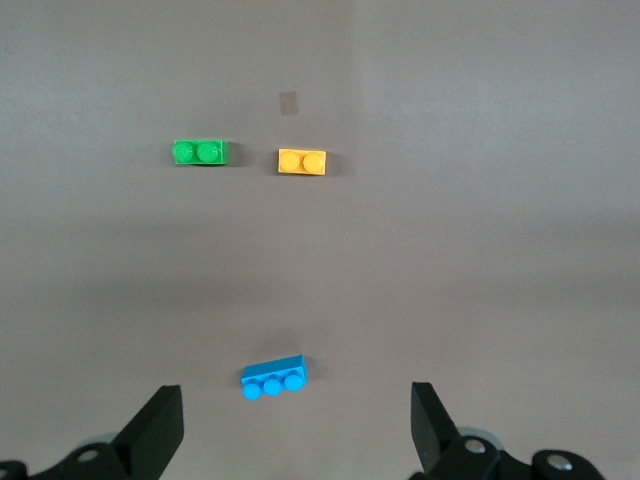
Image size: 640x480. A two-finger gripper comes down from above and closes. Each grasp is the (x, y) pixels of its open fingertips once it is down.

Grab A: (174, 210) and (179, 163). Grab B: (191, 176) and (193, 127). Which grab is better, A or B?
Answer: B

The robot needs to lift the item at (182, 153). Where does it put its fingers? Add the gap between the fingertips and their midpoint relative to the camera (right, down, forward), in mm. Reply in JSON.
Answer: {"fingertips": [[202, 133], [204, 171]], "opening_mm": 51, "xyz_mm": [-162, -125, 524]}

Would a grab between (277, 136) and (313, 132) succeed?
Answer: No

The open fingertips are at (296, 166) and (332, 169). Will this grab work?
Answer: Yes

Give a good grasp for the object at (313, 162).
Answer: [[296, 162], [332, 162]]

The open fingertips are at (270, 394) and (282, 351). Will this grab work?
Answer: Yes

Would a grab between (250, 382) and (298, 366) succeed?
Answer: No

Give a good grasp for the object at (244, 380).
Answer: [[277, 350], [309, 387]]

